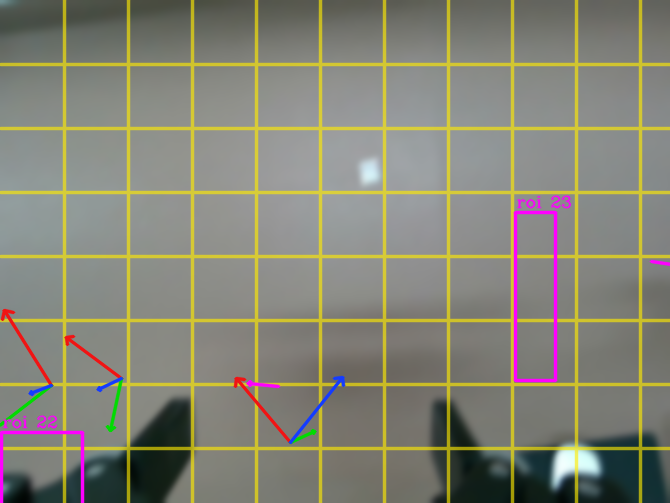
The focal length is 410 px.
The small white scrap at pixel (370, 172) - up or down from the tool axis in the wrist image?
up

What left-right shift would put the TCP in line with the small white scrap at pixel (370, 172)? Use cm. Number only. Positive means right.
+5.2

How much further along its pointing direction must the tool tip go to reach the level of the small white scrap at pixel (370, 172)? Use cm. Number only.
38.8

